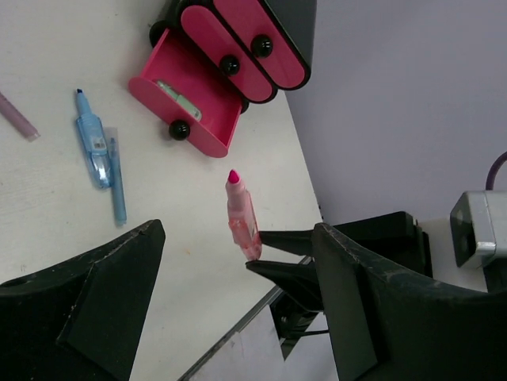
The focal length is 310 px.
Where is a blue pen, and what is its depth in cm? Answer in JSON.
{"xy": [90, 128], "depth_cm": 35.1}
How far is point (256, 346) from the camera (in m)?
0.519
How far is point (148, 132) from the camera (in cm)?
42.9
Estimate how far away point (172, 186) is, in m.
0.444
